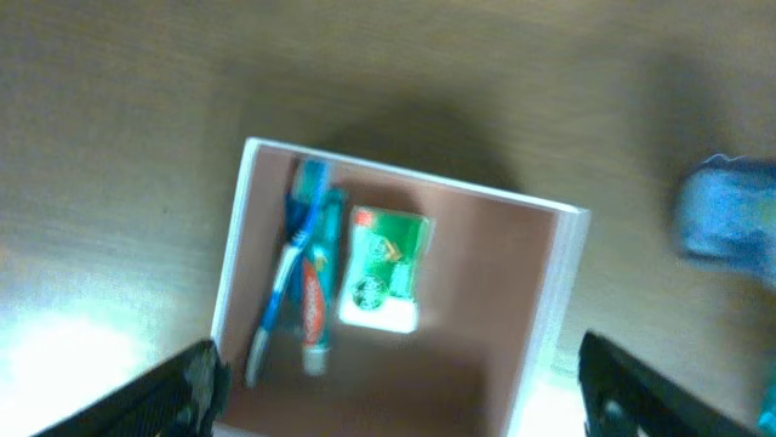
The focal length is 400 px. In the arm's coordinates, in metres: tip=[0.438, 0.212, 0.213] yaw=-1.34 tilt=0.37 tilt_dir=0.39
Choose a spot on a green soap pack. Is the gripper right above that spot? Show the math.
Green soap pack: pixel (389, 232)
Going straight down, the gripper lands at: (402, 249)
Error right in the image: about -0.009 m
Error up in the image: about 0.012 m
Image right, in the arm's axes = (cos(yaw), sin(yaw)) = (cos(-1.34), sin(-1.34)) = (0.229, -0.973)
Image up, in the arm's axes = (-sin(yaw), cos(yaw)) = (0.973, 0.229)
Move = error right * image right + error up * image up = -0.009 * (0.229, -0.973) + 0.012 * (0.973, 0.229) = (0.010, 0.012) m
New position = tip + move = (0.438, 0.212) + (0.010, 0.012) = (0.448, 0.224) m
Distance to move = sqrt(0.010^2 + 0.012^2) = 0.016 m
Lined up (within 0.02 m)? 0.016 < 0.02, so yes
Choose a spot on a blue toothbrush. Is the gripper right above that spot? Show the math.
Blue toothbrush: pixel (313, 169)
Going straight down, the gripper lands at: (402, 249)
Error right in the image: about -0.068 m
Error up in the image: about 0.059 m
Image right, in the arm's axes = (cos(yaw), sin(yaw)) = (cos(-1.34), sin(-1.34)) = (0.229, -0.973)
Image up, in the arm's axes = (-sin(yaw), cos(yaw)) = (0.973, 0.229)
Move = error right * image right + error up * image up = -0.068 * (0.229, -0.973) + 0.059 * (0.973, 0.229) = (0.042, 0.080) m
New position = tip + move = (0.438, 0.212) + (0.042, 0.080) = (0.480, 0.292) m
Distance to move = sqrt(0.042^2 + 0.080^2) = 0.090 m
Lined up (within 0.02 m)? 0.090 >= 0.02, so no
